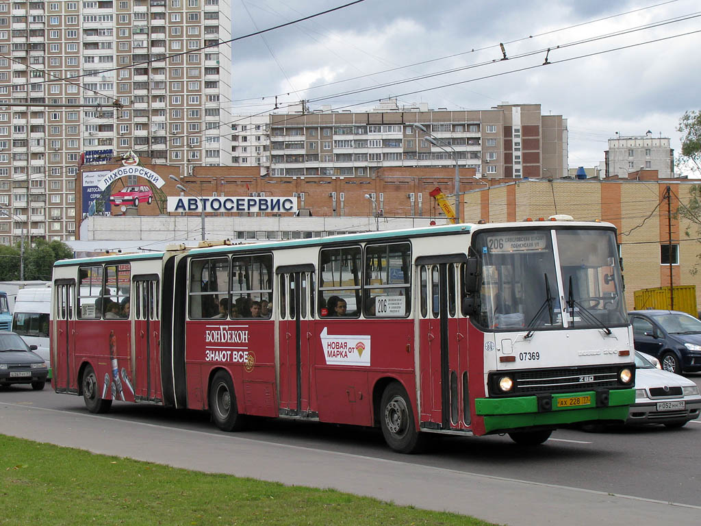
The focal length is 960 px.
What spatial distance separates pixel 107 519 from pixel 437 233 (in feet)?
19.8

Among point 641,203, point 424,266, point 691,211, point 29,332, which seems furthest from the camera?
point 641,203

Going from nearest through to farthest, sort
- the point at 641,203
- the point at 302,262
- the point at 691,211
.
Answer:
the point at 302,262 → the point at 691,211 → the point at 641,203

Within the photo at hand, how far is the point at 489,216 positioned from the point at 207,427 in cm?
4377

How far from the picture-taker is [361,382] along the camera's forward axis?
13516mm

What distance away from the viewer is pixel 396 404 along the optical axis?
12.9m

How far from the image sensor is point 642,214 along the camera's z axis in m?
57.4

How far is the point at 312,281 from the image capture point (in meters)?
14.6

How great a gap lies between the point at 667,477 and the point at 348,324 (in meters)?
4.92

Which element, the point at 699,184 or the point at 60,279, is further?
the point at 699,184

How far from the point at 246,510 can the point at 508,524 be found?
7.16ft

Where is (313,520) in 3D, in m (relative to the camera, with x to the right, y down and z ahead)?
(-0.29, 2.05, 7.64)

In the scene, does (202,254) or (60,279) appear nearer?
(202,254)

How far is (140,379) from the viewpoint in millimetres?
18828

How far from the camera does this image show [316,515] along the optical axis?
7883 millimetres

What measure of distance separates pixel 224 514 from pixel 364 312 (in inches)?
230

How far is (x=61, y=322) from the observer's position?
21.6m

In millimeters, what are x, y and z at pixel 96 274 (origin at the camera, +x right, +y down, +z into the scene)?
(-5370, 239, 20297)

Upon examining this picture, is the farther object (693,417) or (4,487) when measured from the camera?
(693,417)

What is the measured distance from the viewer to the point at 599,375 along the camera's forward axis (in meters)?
11.9

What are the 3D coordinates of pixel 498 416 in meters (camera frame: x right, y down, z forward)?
(1.73, 1.79, 11.24)

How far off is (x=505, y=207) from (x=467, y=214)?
5229 millimetres

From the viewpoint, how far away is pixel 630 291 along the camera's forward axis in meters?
59.8
